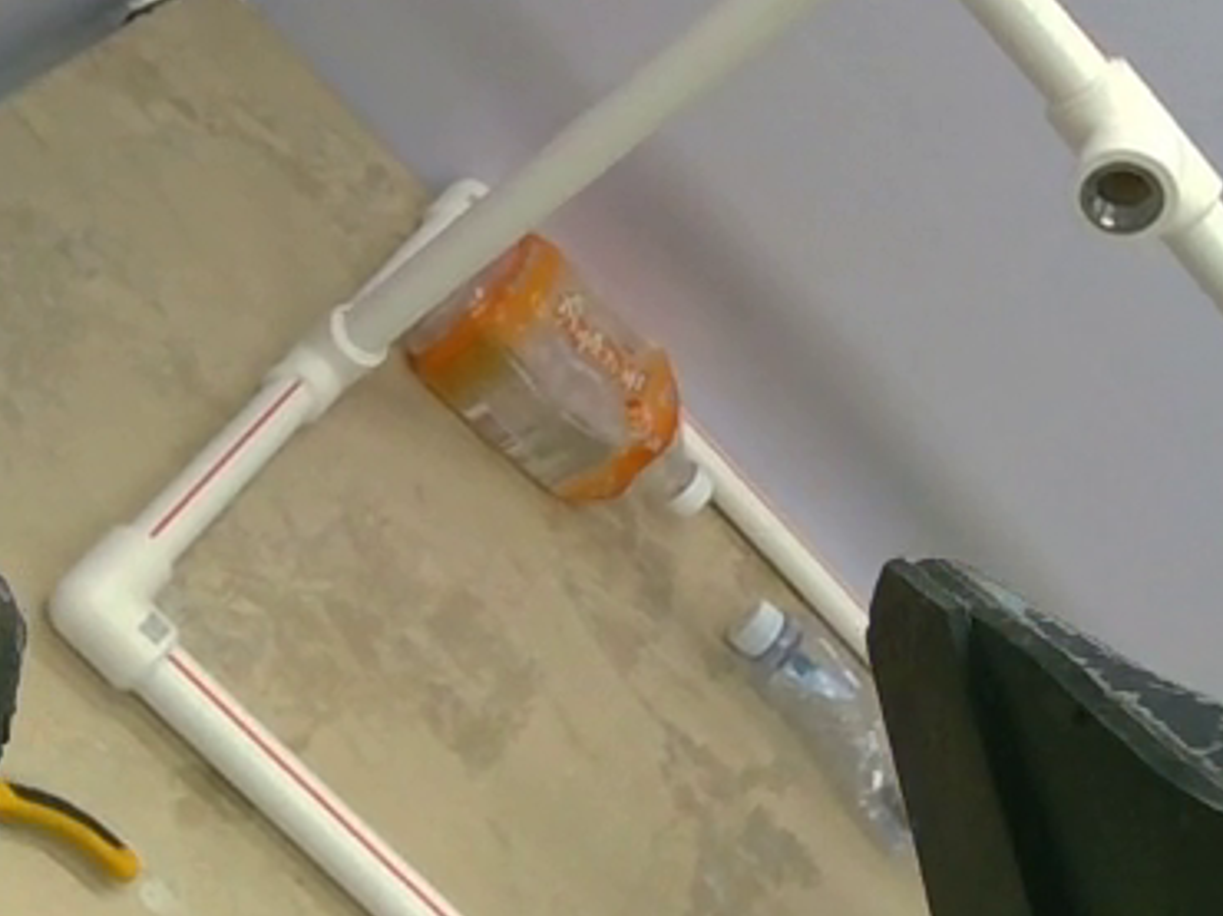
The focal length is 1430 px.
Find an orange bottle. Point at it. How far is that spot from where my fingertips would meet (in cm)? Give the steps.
Where the fingertips would meet: at (473, 590), depth ≈ 14.8 cm
Orange bottle: at (560, 381), depth ≈ 77.2 cm
Ahead = object depth - fingertip depth = 77.2 - 14.8 = 62.4 cm
Right of the fingertips ≈ 1.6 cm
Down from the fingertips ≈ -0.9 cm
Straight-line distance = √(ahead² + right² + down²) = √(62.4² + 1.6² + (-0.9)²) = 62.4 cm
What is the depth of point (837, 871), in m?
0.82
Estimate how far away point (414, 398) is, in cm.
77.6
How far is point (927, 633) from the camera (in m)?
0.14
